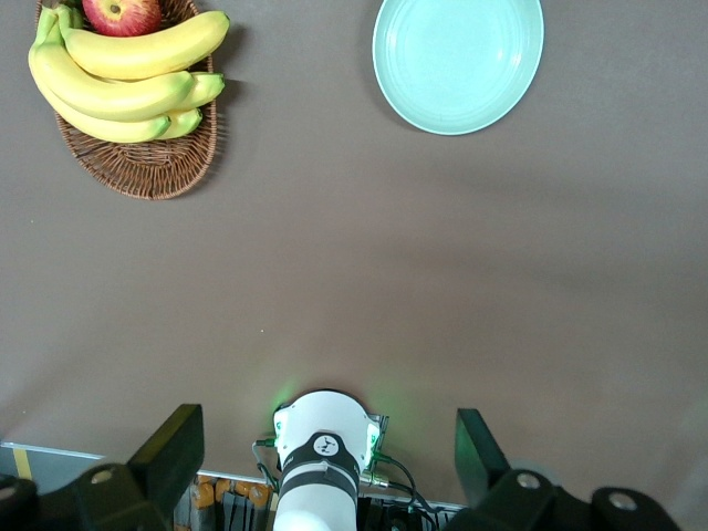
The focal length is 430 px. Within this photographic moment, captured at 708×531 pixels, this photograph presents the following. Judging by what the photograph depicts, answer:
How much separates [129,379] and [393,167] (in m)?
0.578

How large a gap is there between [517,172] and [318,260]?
0.306 metres

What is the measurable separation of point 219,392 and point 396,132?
52.6 cm

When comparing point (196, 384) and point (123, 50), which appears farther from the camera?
point (196, 384)

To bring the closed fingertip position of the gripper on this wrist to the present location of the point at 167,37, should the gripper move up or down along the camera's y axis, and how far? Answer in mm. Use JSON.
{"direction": "up", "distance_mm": 312}

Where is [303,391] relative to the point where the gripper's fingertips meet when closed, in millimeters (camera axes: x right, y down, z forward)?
(-83, 147, 579)

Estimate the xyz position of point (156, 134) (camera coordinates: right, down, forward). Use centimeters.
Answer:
(-23.5, -15.9, 49.8)

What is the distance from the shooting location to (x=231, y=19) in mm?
516

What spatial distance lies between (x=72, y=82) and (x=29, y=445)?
0.721m

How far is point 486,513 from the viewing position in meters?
0.087

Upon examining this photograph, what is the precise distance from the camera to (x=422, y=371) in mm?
718

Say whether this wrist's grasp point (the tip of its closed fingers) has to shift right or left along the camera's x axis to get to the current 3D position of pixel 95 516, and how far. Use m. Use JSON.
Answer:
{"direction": "left", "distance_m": 0.043}

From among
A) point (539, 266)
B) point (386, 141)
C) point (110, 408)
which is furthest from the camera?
point (110, 408)

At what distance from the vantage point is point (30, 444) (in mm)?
811

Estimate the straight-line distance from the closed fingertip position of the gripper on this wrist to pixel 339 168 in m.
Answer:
0.467

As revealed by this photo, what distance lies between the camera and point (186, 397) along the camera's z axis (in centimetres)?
75.6

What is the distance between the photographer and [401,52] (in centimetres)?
51.9

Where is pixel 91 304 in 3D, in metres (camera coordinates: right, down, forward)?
(-0.428, 0.056, 0.684)

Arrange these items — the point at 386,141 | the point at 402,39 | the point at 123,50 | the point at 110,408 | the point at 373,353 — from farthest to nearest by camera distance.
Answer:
the point at 110,408, the point at 373,353, the point at 386,141, the point at 402,39, the point at 123,50

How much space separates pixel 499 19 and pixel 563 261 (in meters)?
0.341

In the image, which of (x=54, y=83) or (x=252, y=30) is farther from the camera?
(x=252, y=30)

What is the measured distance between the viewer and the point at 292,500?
1.889 feet

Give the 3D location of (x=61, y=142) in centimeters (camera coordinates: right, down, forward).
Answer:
(-40.5, -17.5, 58.1)

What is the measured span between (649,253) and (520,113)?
0.292m

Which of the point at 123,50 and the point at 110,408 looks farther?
the point at 110,408

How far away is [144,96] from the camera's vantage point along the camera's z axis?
46.0cm

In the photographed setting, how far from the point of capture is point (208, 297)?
67.2 cm
